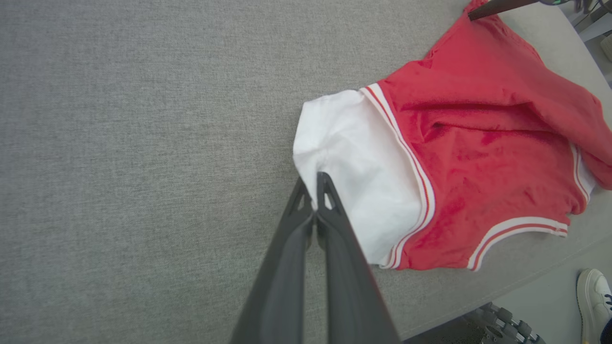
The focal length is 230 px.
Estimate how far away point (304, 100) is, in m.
0.19
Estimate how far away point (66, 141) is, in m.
0.14
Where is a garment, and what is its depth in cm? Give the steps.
Location: (498, 130)
Edges: (404, 65), (509, 235)
Span in the image = √((509 − 404)² + (235 − 65)²) = 200 px
Real span ≈ 19.1 cm
Distance from the camera = focal length × real span ÷ span in the image = 230 × 19.1 ÷ 200 = 22.0 cm
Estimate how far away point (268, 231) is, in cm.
16.0
